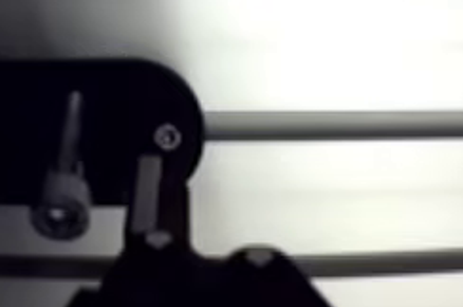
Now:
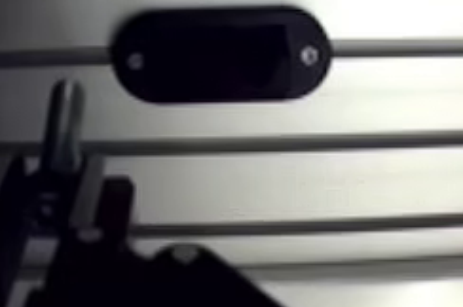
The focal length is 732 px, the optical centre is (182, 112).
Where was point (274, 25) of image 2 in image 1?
[114, 87]
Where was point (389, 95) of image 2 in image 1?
[306, 199]
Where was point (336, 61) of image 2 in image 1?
[215, 147]
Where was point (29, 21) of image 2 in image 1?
out of view
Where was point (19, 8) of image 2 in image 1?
out of view
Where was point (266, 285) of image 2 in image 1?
out of view
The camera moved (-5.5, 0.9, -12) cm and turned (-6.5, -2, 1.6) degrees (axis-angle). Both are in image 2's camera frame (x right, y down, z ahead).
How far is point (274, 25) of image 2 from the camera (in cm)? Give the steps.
In image 1: (114, 87)
Lens distortion: small
Corrected for the turn = (114, 87) rotated by (6.5, 2, -1.6) degrees = (137, 5)
Parallax in x = 137 - 274 = -137 px
Pixels from centre = 137 - 182 = -45 px
Depth = (focal length * move right - pixels from centre * move ahead) / parallax = (732 * (-5.5) - (-45) * (-12)) / (-137) = (-4026 - 540) / (-137) = -4566 / (-137) = 33.3 cm
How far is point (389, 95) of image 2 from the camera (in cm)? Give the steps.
In image 1: (306, 199)
Lens distortion: too large to triangulate
Depth by eye ≈ 35.6 cm
